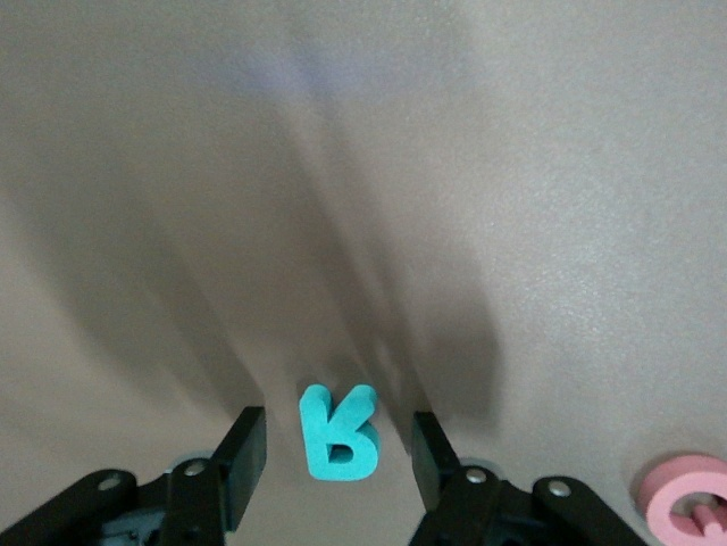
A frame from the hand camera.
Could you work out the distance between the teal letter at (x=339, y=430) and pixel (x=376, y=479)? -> 2.9 cm.
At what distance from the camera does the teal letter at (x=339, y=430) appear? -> 14.9 cm.
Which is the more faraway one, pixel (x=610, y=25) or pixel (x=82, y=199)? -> Pixel (x=82, y=199).
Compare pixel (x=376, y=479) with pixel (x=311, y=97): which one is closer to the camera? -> Pixel (x=311, y=97).
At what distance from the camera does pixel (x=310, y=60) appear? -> 12.2 cm.
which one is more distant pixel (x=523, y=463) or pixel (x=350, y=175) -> Pixel (x=523, y=463).
